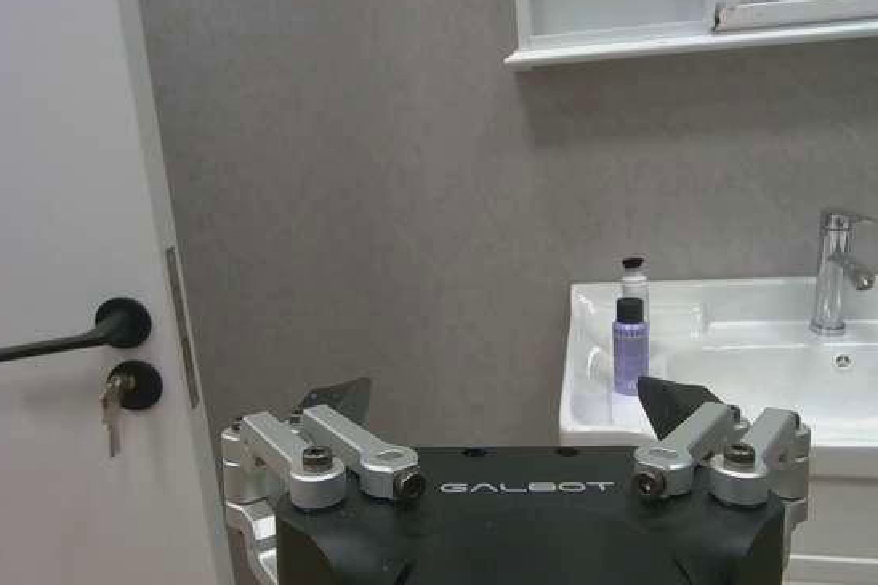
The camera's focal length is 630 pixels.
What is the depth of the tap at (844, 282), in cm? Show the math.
True size ≈ 19.5 cm
Edge pixels: (839, 334), (852, 211)
Size in the image = sqrt((852 - 839)^2 + (334 - 211)^2) = 124 px
Distance = focal length * true size / size in the image = 630 * 19.5 / 124 = 99.1 cm
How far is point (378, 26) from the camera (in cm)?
107.0
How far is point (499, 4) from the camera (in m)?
1.028
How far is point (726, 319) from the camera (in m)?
1.039
